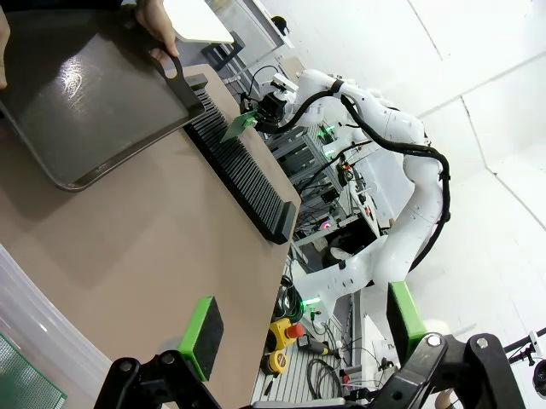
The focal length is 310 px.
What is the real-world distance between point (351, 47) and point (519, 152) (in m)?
2.947

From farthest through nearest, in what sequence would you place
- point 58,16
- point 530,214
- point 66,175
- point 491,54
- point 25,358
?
point 491,54 > point 530,214 > point 58,16 > point 66,175 > point 25,358

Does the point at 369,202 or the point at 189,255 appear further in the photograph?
the point at 369,202

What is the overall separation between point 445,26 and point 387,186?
249.7 cm

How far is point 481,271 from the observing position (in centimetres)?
255.1

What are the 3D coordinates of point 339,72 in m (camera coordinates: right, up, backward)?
(0.851, 1.747, -3.648)

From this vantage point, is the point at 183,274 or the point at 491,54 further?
the point at 491,54

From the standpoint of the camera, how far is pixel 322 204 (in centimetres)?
286.6

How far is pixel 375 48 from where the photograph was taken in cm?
338.6

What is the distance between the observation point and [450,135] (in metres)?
3.756

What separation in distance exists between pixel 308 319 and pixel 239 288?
475 mm

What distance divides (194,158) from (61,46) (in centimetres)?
37.8

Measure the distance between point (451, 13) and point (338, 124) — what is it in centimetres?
223.4

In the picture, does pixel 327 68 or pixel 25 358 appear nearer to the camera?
pixel 25 358

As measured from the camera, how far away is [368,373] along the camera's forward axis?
42.57 inches

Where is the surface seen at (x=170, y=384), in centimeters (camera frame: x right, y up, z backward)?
(-3.2, -5.6, -8.3)

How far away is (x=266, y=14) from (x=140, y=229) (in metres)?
3.040

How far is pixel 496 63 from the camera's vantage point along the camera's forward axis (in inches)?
118.70

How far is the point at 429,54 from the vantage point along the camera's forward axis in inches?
128.08

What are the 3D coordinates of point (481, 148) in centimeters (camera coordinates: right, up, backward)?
(303.1, 87.7, -372.4)

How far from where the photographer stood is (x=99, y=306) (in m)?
0.337

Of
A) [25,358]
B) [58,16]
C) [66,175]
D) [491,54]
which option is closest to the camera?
[25,358]

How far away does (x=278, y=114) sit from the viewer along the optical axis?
88.4 centimetres
